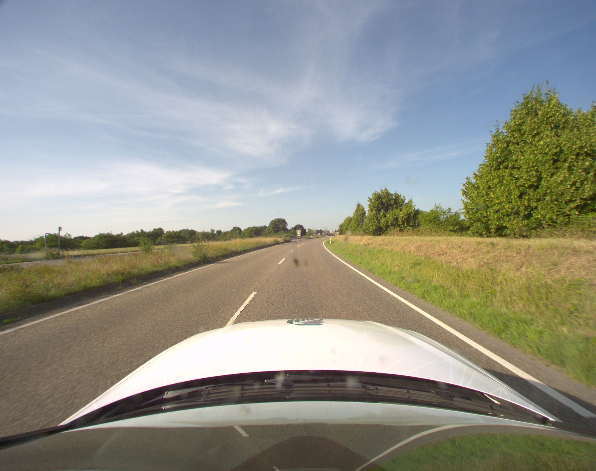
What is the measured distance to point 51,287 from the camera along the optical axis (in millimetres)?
5293

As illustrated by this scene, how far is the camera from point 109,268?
7.47 meters

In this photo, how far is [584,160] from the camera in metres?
7.63

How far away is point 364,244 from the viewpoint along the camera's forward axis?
1650 centimetres

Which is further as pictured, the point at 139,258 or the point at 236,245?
the point at 236,245

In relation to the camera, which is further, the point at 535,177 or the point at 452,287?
the point at 535,177

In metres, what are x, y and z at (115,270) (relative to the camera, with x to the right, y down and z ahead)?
(-6.05, 1.17, 7.22)

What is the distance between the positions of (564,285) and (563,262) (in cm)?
90

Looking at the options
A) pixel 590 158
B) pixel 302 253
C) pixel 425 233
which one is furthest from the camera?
pixel 302 253

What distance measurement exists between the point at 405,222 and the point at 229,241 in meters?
17.9

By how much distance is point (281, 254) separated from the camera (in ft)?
57.8

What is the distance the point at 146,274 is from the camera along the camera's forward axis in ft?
26.5

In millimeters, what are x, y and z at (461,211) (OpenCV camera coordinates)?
(7231, -992, 10119)

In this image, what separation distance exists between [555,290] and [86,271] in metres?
11.7

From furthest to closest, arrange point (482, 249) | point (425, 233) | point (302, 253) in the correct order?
point (302, 253), point (425, 233), point (482, 249)

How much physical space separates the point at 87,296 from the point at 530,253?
1069 centimetres

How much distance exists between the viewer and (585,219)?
6321 millimetres

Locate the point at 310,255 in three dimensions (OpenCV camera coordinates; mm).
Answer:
(632, 1595, 17125)

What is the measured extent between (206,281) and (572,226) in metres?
11.1

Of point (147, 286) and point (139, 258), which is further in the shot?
point (139, 258)

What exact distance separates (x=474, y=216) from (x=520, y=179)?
181 cm

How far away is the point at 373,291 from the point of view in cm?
591

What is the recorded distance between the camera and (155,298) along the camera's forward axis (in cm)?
547
